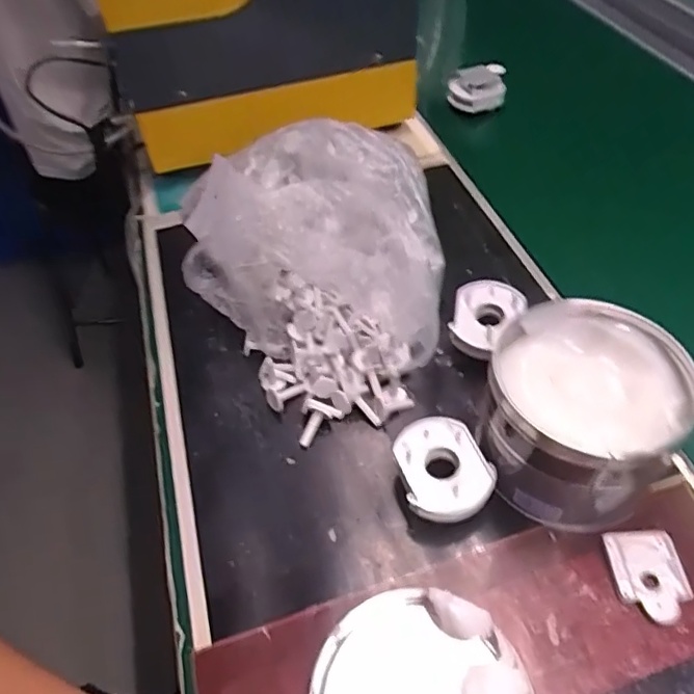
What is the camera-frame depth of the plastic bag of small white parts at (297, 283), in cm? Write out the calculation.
Opposite edges: (309, 119), (309, 445)
Physical size across the line of sight ≈ 29.3 cm
Size in pixels = 445 - 119 = 326 px
Focal length ≈ 590 px
Depth = focal length * physical size / size in pixels = 590 * 29.3 / 326 = 53.0 cm
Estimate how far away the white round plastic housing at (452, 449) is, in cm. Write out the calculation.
Opposite edges: (444, 416), (444, 523)
Physical size across the line of sight ≈ 7.8 cm
Size in pixels = 523 - 416 = 107 px
Depth = focal length * physical size / size in pixels = 590 * 7.8 / 107 = 43.0 cm
